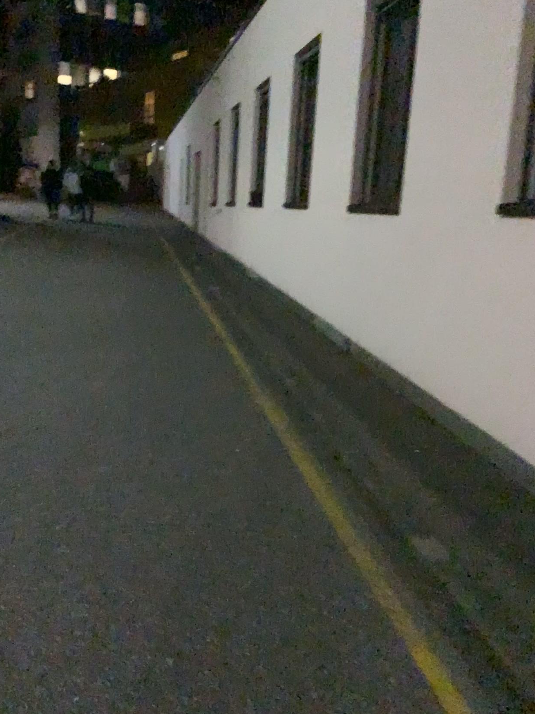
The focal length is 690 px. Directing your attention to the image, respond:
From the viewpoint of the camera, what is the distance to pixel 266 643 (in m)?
2.15

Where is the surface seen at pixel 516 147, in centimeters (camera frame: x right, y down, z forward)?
(129, -108, 357)

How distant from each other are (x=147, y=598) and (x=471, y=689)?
1.04 metres

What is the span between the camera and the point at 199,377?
4843 millimetres

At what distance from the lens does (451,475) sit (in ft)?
11.4

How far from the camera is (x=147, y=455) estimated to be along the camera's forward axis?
3473mm

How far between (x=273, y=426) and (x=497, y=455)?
1.25 m

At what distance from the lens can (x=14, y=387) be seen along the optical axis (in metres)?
4.22

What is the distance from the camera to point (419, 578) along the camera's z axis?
2597 millimetres

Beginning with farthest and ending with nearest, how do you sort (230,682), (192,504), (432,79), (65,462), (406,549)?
(432,79)
(65,462)
(192,504)
(406,549)
(230,682)

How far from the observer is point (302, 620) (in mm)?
2290

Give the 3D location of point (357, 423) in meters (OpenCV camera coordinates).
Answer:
(0.54, 0.40, 4.19)

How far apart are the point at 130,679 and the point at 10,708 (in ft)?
1.04

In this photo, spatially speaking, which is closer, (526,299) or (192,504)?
(192,504)

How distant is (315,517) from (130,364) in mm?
2353

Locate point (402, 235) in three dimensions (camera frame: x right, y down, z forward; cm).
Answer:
(96, -87, 490)

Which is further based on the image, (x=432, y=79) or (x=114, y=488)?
(x=432, y=79)

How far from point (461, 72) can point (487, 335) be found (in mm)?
1626

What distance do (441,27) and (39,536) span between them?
3875mm

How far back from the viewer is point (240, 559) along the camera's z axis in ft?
8.59

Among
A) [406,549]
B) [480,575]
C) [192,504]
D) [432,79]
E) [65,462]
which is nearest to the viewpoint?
[480,575]

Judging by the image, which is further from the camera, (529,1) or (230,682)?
(529,1)

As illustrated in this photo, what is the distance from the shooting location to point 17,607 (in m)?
2.18
